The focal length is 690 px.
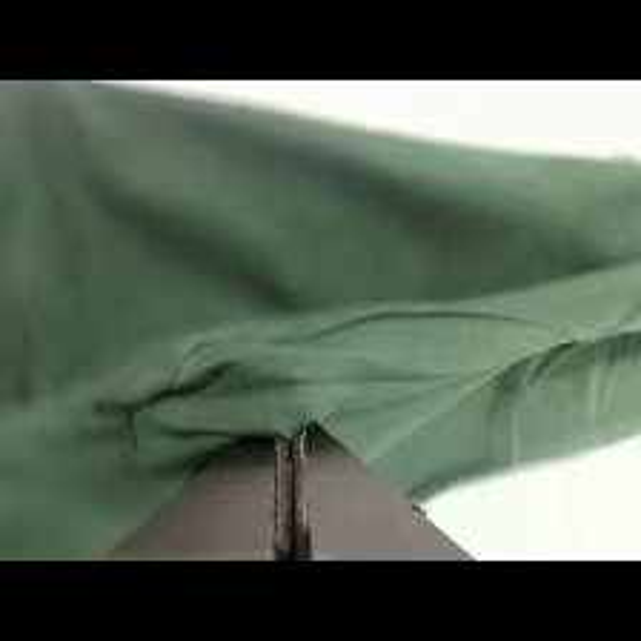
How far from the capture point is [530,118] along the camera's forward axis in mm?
312

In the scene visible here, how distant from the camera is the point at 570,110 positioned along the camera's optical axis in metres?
0.325

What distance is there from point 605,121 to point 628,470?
0.213 meters

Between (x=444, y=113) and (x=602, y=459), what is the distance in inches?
9.34

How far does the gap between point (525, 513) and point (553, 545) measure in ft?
0.123

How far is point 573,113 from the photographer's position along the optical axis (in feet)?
1.072

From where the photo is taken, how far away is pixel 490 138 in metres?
0.301

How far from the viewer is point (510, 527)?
1.217ft

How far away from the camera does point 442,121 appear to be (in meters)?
0.285

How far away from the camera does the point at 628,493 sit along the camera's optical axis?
1.406ft

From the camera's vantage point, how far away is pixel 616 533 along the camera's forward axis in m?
0.431

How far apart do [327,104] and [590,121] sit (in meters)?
0.155

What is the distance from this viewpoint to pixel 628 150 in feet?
1.154

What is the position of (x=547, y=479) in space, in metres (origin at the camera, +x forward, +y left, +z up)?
(0.382, -0.139, -0.082)

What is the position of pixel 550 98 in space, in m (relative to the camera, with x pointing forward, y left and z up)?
(0.317, -0.116, 0.107)

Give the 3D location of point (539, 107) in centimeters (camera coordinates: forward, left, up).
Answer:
(31.4, -11.0, 10.3)
